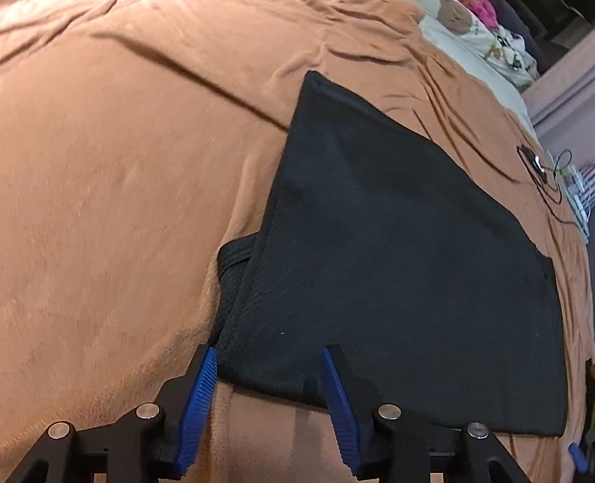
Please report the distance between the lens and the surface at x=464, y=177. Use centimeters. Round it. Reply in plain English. The range from the camera to the surface at x=464, y=177 is 32 cm.
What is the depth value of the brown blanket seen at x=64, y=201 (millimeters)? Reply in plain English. Measured from the camera, the brown blanket seen at x=64, y=201 is 124 mm away.
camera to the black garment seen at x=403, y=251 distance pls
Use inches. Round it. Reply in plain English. The black garment seen at x=403, y=251 lies at roughly 8 in from the camera.
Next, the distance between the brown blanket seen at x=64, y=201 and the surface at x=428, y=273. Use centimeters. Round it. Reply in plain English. The actual distance between the brown blanket seen at x=64, y=201 and the surface at x=428, y=273 is close to 24 cm.
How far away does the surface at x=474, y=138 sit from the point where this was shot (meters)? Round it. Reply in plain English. The estimated depth of the surface at x=474, y=138 from the camera is 0.44 m.
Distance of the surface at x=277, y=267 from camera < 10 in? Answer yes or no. Yes.
